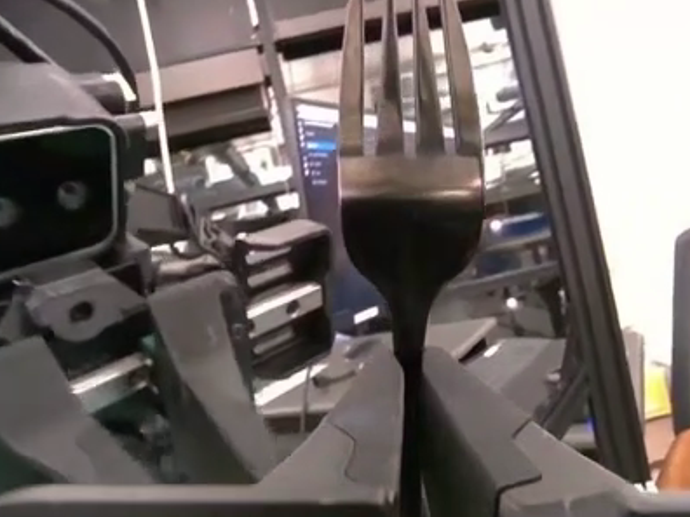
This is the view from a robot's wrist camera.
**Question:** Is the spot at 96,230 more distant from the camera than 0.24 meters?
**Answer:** no

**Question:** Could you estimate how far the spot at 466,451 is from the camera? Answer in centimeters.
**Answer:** 6.9 centimeters

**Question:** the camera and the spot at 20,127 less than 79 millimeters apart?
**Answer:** no

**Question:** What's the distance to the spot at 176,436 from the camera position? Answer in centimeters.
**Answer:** 15.2 centimeters

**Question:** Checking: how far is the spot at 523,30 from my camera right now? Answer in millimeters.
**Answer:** 517 millimeters

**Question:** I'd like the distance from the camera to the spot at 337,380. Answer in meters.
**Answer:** 1.082 meters

